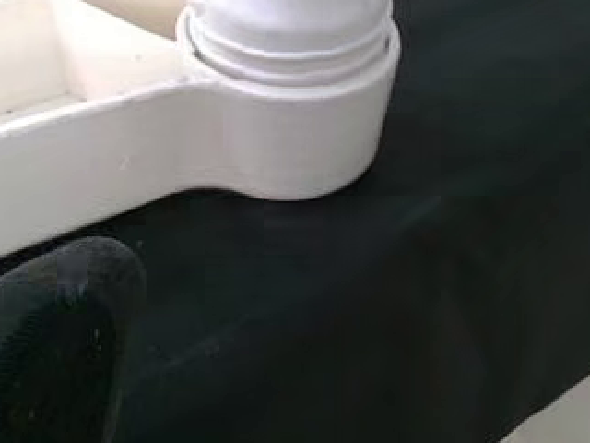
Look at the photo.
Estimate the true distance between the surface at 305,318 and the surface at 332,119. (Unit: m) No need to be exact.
About 0.05 m
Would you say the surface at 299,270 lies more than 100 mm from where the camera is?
Yes
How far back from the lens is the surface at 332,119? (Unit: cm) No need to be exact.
About 17 cm
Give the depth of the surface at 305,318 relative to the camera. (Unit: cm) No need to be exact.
About 18 cm
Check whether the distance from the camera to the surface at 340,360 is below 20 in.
Yes
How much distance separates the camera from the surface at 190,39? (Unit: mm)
About 171 mm
